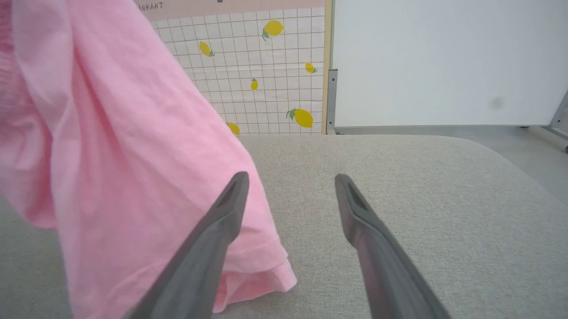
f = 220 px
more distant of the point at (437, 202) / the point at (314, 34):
The point at (314, 34).
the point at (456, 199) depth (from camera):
11.7 inches.
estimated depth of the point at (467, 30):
35.3 inches.
